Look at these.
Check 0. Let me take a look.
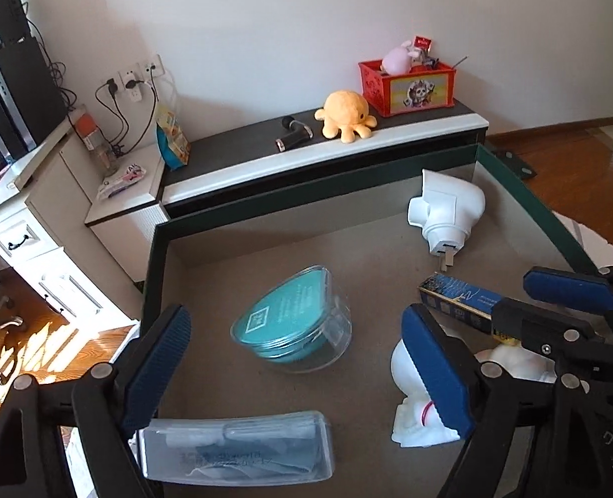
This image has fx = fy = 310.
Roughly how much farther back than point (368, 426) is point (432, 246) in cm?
5.8 cm.
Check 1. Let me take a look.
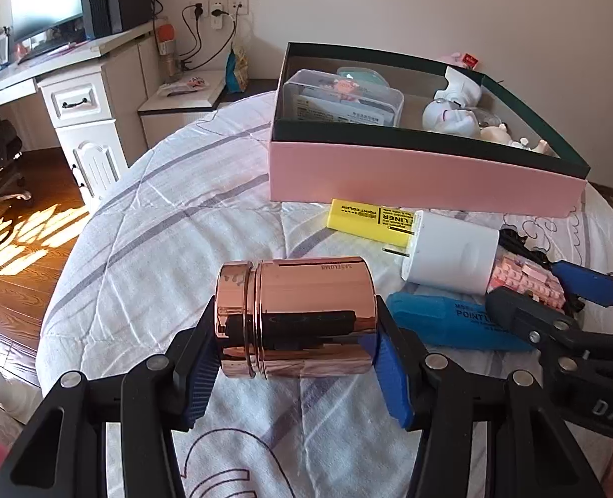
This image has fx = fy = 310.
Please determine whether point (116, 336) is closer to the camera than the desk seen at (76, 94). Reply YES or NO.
YES.
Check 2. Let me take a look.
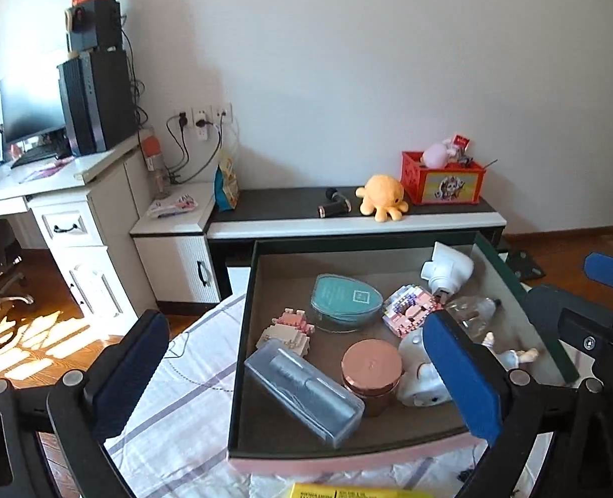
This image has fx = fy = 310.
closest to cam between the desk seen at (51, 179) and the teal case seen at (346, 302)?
The teal case.
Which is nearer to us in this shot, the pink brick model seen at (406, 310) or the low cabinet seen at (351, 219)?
The pink brick model.
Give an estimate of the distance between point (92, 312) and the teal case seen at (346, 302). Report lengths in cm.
118.1 cm.
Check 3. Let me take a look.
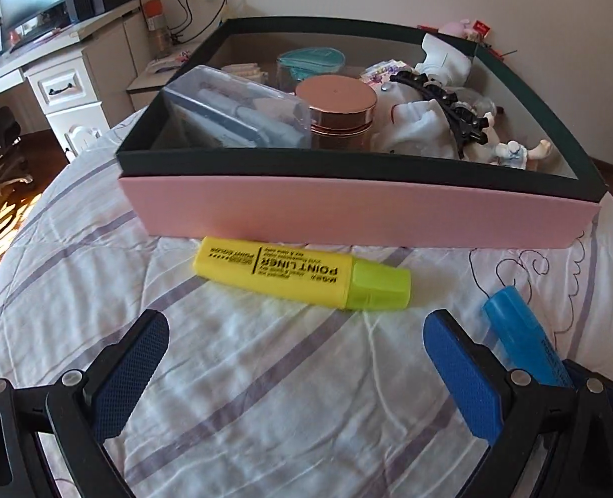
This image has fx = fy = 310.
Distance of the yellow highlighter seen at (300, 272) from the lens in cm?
13.6 cm.
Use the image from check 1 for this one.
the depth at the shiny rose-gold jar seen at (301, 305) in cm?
9.3 cm.
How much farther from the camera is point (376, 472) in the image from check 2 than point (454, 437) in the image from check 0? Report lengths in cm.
7.6 cm.
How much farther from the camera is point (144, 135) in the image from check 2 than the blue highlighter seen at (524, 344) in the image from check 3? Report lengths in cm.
95.1 cm.
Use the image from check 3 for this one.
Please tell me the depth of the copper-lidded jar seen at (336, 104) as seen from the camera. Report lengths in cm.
14.3 cm.
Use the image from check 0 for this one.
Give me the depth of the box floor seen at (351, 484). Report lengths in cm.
13.1 cm.
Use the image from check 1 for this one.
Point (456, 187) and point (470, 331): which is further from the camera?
Point (456, 187).
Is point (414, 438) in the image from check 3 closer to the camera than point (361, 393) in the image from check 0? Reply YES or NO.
YES.
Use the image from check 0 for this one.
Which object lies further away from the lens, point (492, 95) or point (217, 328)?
Point (492, 95).
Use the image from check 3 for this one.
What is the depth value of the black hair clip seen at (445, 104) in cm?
16.6 cm.
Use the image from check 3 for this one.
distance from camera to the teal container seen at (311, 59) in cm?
21.6 cm.
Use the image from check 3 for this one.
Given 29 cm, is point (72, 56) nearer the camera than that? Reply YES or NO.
NO.
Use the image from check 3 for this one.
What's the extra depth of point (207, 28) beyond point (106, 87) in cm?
23.2 cm.
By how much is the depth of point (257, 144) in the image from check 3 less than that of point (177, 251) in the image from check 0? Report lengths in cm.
9.8 cm.
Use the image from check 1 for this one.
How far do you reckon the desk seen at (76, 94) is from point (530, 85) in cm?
204.3 cm.
